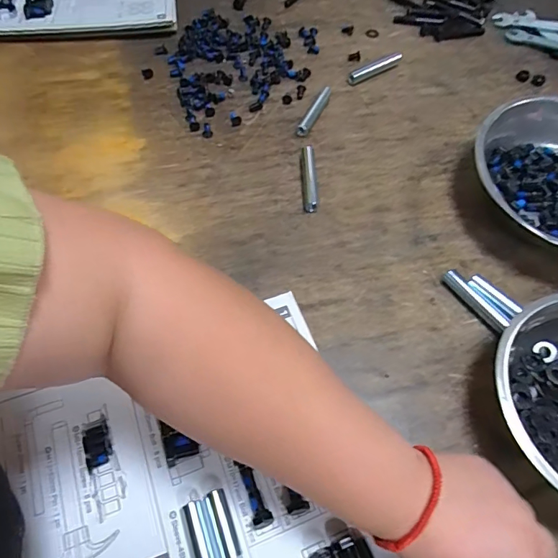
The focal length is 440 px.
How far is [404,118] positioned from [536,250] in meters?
0.24

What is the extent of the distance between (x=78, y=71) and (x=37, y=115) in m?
0.10

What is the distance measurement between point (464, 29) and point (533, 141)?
10.38 inches

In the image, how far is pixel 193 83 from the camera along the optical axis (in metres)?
0.59

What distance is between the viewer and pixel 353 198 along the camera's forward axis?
0.51m

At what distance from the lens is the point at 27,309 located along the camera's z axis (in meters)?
0.18

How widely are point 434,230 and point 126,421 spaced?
1.206ft

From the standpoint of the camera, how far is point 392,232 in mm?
489

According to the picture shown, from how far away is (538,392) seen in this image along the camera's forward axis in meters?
0.39

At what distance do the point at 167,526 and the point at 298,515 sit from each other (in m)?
0.10

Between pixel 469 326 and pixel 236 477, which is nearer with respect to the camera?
pixel 236 477

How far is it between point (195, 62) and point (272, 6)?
0.630 ft

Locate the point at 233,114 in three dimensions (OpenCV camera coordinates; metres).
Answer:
(-0.059, -0.211, 0.570)

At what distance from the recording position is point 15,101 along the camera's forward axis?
1.854ft

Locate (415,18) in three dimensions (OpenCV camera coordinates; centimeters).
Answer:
(21.5, -40.9, 69.7)

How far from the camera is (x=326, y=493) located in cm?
26.1

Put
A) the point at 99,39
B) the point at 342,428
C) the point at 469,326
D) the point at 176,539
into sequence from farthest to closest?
the point at 99,39, the point at 469,326, the point at 176,539, the point at 342,428

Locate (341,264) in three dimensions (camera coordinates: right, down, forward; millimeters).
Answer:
(66, -15, 464)

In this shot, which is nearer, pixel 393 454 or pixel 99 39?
pixel 393 454

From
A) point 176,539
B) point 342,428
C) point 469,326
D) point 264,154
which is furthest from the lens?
point 264,154

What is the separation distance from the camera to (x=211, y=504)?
13.17 inches

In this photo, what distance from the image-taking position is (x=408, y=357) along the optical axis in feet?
1.36

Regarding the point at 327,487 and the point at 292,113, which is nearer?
the point at 327,487
